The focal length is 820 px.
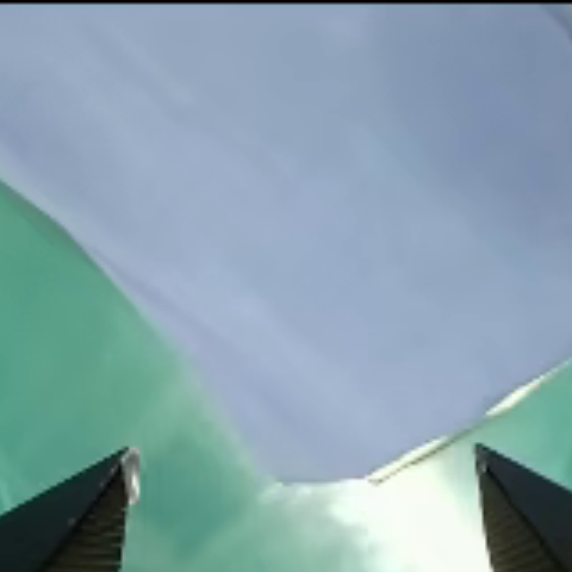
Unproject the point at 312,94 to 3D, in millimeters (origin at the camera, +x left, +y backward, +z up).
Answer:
(-11, -345, 79)

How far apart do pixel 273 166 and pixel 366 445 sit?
5.09 inches

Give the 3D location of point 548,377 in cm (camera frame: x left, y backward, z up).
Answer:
(-10.8, -34.0, -3.8)

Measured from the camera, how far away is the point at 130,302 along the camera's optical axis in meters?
0.382

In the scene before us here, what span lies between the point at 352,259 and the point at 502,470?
0.200m

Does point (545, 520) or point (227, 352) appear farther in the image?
point (227, 352)

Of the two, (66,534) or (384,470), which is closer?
(66,534)

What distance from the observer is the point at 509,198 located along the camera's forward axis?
33.3cm

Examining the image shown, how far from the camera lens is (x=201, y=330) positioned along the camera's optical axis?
0.375 m

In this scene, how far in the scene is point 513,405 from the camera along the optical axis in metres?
0.346

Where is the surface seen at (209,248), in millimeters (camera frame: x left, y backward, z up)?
(34, -367, 17)

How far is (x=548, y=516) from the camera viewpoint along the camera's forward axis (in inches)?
5.33

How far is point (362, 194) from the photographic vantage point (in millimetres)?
346

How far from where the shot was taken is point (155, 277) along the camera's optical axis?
14.82 inches

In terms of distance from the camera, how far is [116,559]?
14.9 cm

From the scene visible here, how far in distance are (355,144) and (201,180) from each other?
69 millimetres

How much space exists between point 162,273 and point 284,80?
10.1 cm

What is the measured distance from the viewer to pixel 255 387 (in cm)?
37.3

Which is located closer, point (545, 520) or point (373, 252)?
point (545, 520)

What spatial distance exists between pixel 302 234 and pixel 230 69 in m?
0.075
